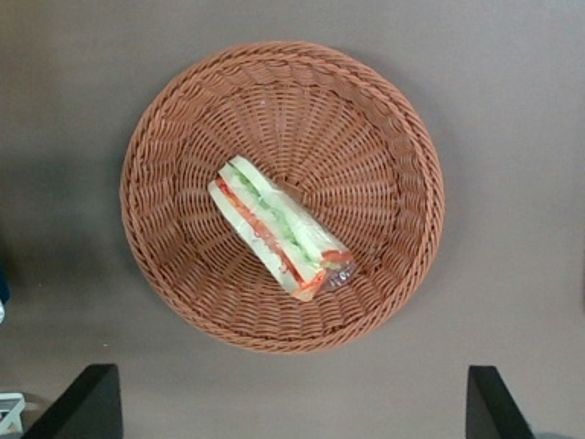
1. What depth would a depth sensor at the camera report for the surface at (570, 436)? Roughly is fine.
In this image, the depth of the surface at (570, 436) is roughly 0.65 m.
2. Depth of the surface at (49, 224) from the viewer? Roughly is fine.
Seen from the camera, the surface at (49, 224) lies at a depth of 0.62 m.
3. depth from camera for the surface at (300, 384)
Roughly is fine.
The range from the camera to the surface at (300, 384) is 0.65 m.
